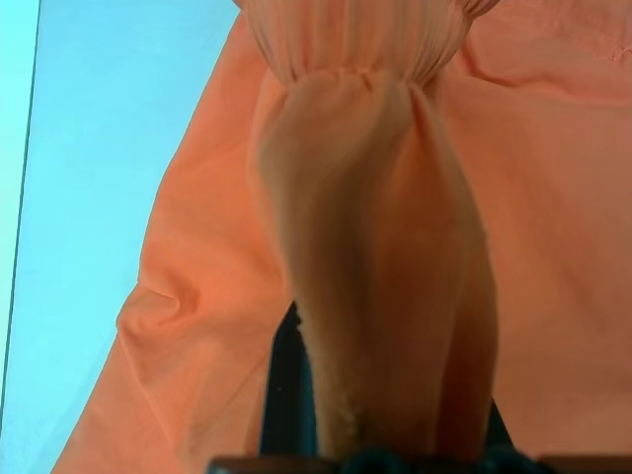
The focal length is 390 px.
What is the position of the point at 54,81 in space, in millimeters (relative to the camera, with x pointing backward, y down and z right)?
(-266, -107, -179)

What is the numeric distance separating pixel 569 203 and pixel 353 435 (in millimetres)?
122

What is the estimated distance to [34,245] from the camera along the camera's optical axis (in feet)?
0.74

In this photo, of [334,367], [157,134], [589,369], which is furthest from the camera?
[157,134]

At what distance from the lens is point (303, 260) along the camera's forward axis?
89mm

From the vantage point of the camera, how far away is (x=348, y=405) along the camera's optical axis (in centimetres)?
7.4

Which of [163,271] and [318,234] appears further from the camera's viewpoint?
[163,271]

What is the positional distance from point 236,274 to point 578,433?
0.12 m

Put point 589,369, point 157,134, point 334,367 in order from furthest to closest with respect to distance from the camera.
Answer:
1. point 157,134
2. point 589,369
3. point 334,367

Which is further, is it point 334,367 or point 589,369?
point 589,369

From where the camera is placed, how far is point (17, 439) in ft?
0.63

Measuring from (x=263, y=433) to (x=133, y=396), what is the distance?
93 mm

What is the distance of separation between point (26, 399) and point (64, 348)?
3.1 cm

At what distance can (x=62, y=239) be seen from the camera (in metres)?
0.22

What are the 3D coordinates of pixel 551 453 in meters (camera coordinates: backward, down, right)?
(-0.123, 0.070, 0.077)

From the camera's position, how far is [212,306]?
0.440 ft

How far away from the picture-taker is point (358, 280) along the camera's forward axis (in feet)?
0.28

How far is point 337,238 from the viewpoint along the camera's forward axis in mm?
89

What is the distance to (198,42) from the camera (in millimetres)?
244

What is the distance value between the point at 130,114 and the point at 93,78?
0.161ft

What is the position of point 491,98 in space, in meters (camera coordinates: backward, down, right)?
(-0.155, -0.056, 0.071)

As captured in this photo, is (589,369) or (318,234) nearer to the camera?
(318,234)
